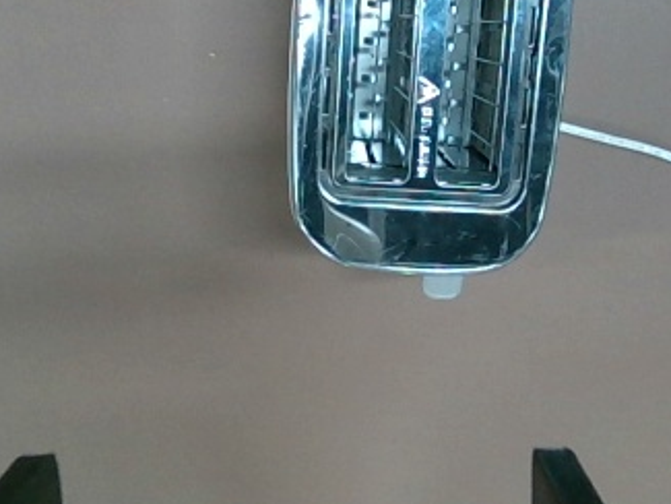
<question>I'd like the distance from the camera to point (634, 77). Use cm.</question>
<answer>61.4 cm.</answer>
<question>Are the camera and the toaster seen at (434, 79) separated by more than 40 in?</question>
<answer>No.</answer>
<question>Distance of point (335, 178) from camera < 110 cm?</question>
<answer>Yes.</answer>
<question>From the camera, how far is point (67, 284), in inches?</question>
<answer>26.0 in.</answer>
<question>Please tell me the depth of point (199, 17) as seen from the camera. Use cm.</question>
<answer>60.1 cm.</answer>
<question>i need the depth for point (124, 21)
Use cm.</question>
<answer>60.1 cm.</answer>
